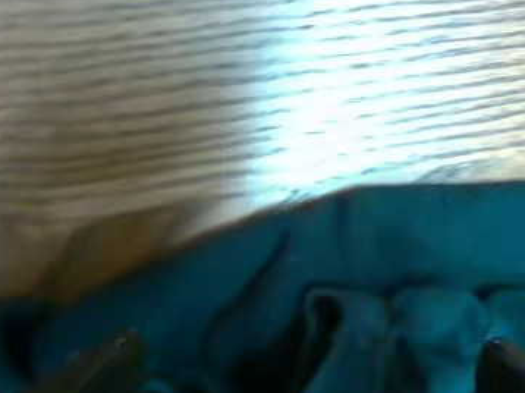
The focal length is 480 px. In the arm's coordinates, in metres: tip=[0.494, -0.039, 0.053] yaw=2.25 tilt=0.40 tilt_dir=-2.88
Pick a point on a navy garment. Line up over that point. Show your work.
Navy garment: pixel (316, 318)
Going straight down, the gripper lands at: (282, 276)
Gap right in the image ≈ 0.011 m
Gap up in the image ≈ -0.014 m
Image right, in the arm's axes = (cos(yaw), sin(yaw)) = (cos(2.25), sin(2.25)) = (-0.628, 0.778)
Image up, in the arm's axes = (-sin(yaw), cos(yaw)) = (-0.778, -0.628)
Move = gap right × image right + gap up × image up = 0.011 × (-0.628, 0.778) + (-0.014) × (-0.778, -0.628) = (0.004, 0.017) m
Target = tip + move = (0.494, -0.039) + (0.004, 0.017) = (0.498, -0.022) m
Distance to move = √(0.004² + 0.017²) = 0.017 m
Lined up already (within 0.02 m)? 0.017 < 0.02, so yes
